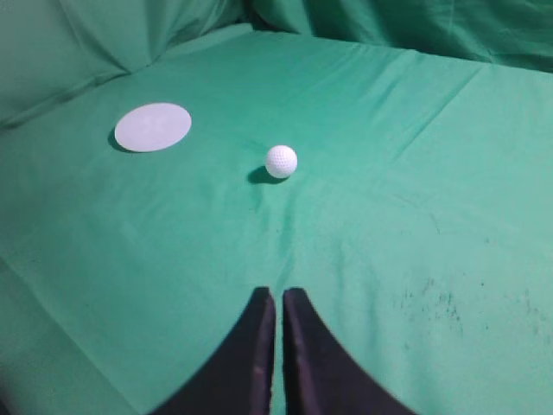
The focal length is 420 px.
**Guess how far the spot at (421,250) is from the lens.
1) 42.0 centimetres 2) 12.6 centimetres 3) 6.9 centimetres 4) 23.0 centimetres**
1)

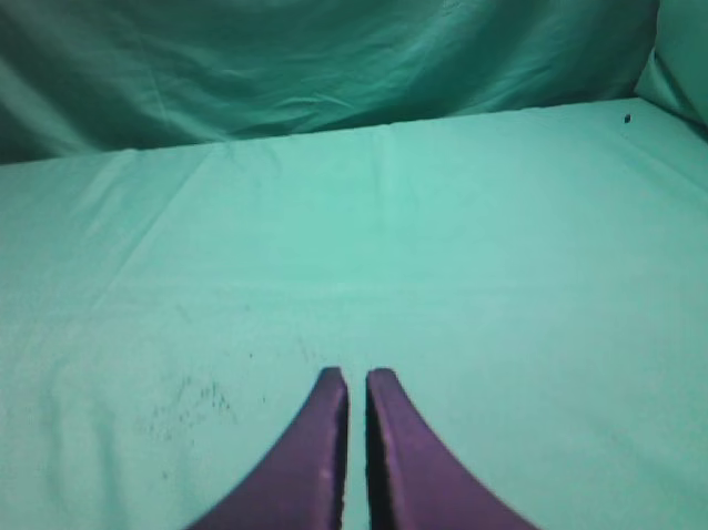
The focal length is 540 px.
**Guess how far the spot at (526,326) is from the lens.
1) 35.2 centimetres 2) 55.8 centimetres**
1)

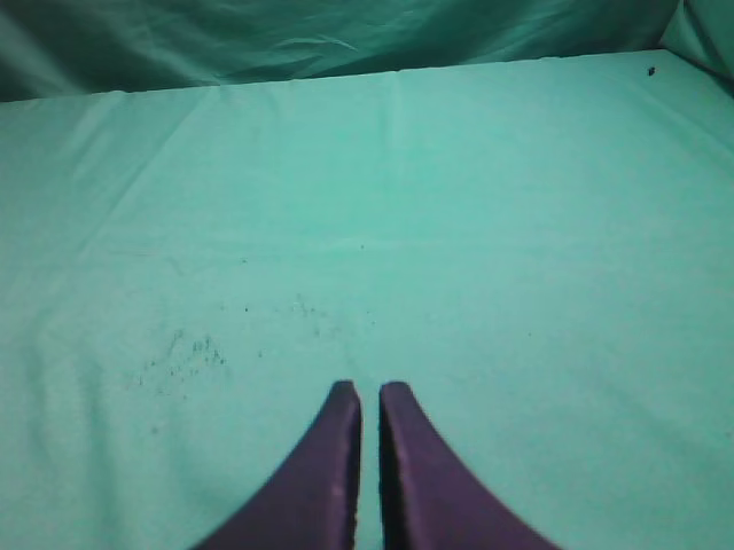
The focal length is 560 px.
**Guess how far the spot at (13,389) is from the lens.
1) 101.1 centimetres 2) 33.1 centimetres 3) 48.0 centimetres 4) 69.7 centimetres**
2)

